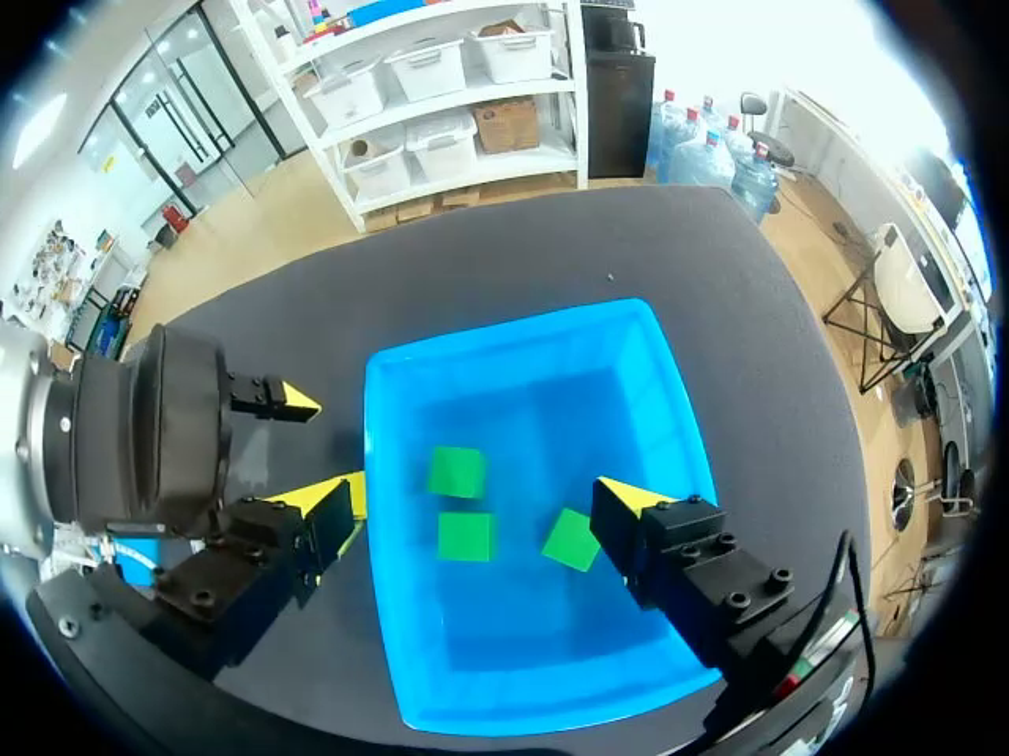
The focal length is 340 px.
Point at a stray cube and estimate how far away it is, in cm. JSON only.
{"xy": [457, 476], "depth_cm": 18.9}
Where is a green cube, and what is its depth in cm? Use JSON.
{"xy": [573, 544], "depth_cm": 15.8}
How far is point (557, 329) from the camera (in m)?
0.181
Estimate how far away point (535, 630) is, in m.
0.163
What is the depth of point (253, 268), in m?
1.658
